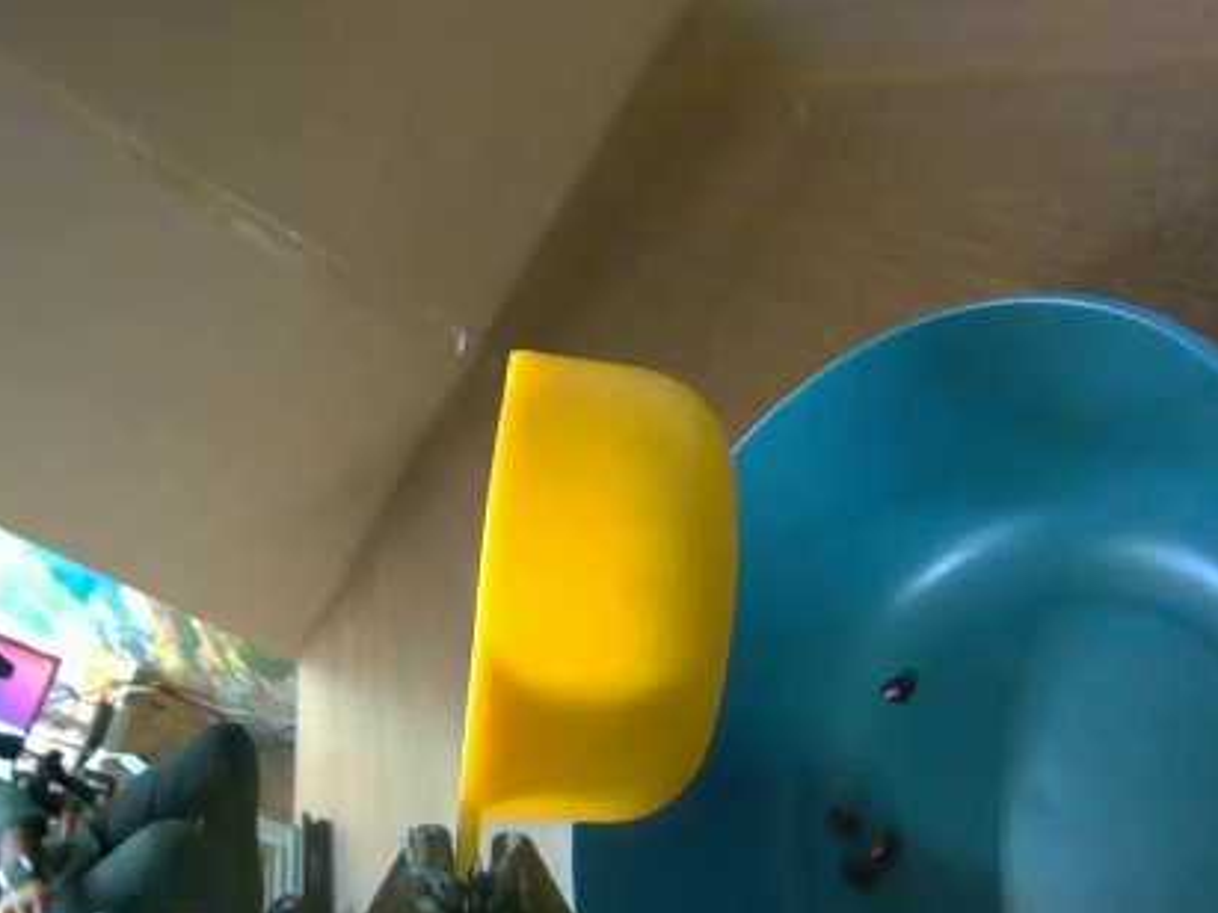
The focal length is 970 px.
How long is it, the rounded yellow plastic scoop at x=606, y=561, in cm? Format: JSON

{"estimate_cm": 5.3}

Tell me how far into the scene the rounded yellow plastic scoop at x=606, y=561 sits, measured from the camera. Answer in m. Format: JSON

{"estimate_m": 0.103}

